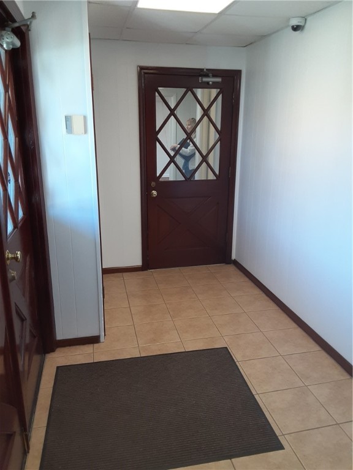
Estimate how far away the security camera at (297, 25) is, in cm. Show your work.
Edges: (289, 24), (305, 24)
Real size ≈ 11.9 cm
Size in pixels = 305 - 289 = 16 px
Focal length ≈ 370 px
Depth = focal length · real size / size in pixels = 370 · 11.9 / 16 = 275.2 cm
